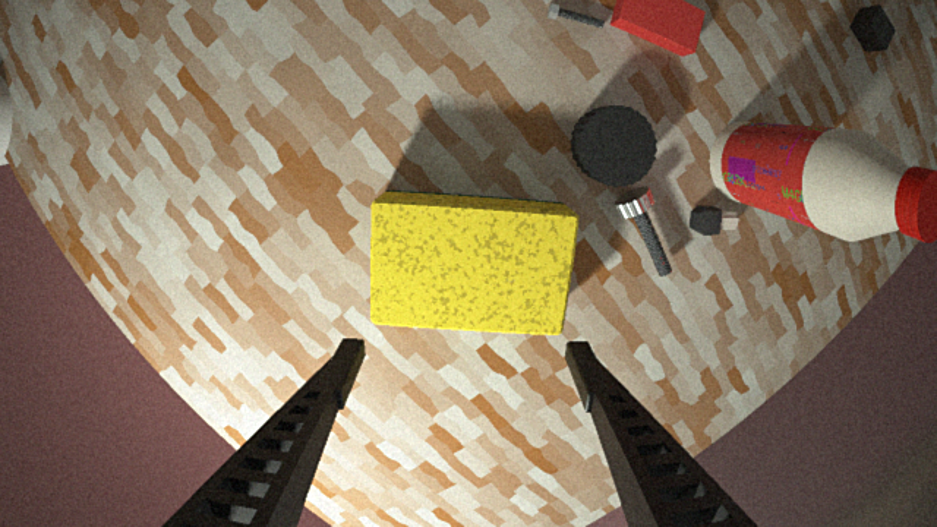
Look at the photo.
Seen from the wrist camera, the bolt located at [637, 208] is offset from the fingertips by 0.100 metres right.
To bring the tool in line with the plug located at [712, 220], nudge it right.
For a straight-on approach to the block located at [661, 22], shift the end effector 0.114 metres right and 0.139 metres up.
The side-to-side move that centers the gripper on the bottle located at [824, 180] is 0.161 metres right.
